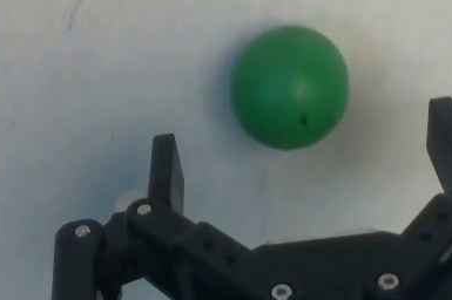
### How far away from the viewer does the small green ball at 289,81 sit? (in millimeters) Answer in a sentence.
The estimated depth of the small green ball at 289,81 from the camera is 241 mm.

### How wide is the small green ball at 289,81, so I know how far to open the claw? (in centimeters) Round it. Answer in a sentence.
The real width of the small green ball at 289,81 is roughly 4 cm.

